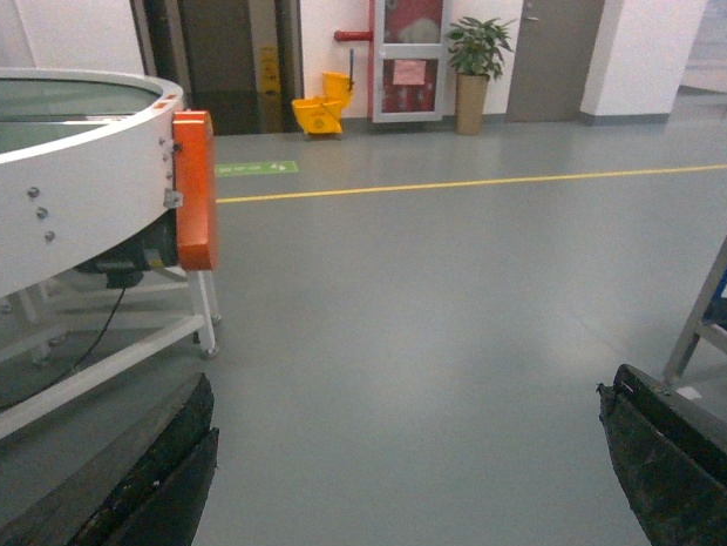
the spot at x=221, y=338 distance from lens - 5.8 feet
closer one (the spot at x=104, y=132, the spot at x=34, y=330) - The spot at x=104, y=132
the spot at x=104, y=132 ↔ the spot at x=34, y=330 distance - 2.7 feet
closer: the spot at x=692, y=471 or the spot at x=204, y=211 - The spot at x=692, y=471
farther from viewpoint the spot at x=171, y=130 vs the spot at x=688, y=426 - The spot at x=171, y=130
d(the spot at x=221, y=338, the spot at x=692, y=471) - 5.9 feet
